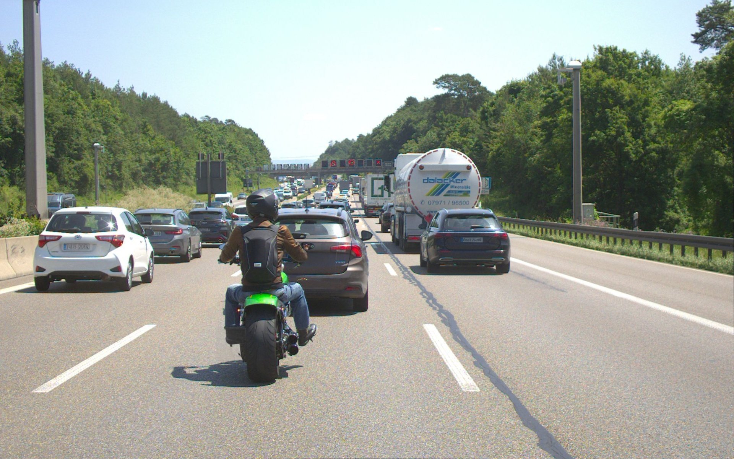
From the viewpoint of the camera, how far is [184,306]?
19.7 m

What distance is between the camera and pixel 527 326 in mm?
16668

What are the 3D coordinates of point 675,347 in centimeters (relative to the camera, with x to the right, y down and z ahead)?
(343, 134, 1443)

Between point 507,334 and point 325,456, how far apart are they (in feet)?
25.9

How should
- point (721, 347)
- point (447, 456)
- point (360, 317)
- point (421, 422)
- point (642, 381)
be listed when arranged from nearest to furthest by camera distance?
1. point (447, 456)
2. point (421, 422)
3. point (642, 381)
4. point (721, 347)
5. point (360, 317)

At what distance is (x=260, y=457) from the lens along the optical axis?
793cm

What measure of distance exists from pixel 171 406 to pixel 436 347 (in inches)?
179

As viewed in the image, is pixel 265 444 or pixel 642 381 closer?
pixel 265 444

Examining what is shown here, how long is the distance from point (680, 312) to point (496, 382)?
8283 millimetres

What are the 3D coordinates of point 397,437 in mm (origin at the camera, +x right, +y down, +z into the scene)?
(219, 1409, 8768)

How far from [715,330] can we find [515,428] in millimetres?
7857

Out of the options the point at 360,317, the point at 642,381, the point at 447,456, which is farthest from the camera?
the point at 360,317

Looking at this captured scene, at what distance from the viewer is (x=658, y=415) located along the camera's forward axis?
9.70 m

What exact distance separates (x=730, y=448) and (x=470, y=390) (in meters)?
2.93

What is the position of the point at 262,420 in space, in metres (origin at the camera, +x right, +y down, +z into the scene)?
(-0.72, 1.36, 9.21)

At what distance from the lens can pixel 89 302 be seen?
65.9 ft

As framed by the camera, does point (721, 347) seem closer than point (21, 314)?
Yes

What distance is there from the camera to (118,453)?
8050mm

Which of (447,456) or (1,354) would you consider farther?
(1,354)

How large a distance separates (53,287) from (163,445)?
1509cm

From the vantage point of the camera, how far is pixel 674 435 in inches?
344

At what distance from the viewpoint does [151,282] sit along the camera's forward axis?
25412 mm

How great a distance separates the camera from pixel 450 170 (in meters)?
41.5
